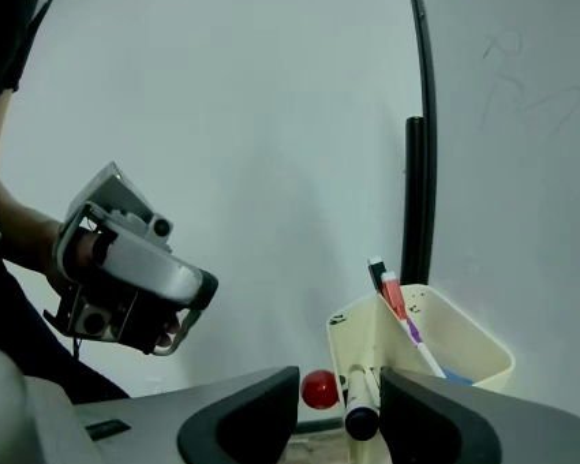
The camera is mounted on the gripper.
- The spot at (x=498, y=294) or the spot at (x=385, y=340): which one is nearer the camera?
- The spot at (x=498, y=294)
- Depth of the spot at (x=421, y=270) from the viewer? Roughly is fine.
- 17 centimeters
- Which has the lower depth value, the spot at (x=444, y=253) or the spot at (x=356, y=171)?
- The spot at (x=444, y=253)
- Measure how far the spot at (x=356, y=171) and the spot at (x=505, y=190) are from each other. Roughly is fine.
- 52 centimeters
- Of the spot at (x=445, y=229) and the spot at (x=505, y=190), which sits deeper in the scene?
- The spot at (x=445, y=229)
